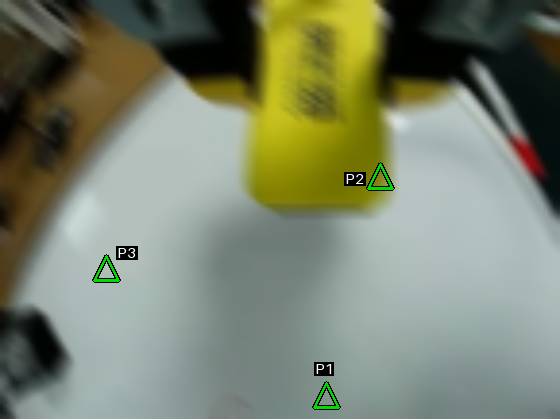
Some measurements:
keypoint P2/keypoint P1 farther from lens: keypoint P1
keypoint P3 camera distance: 228 mm
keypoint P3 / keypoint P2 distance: 251 mm
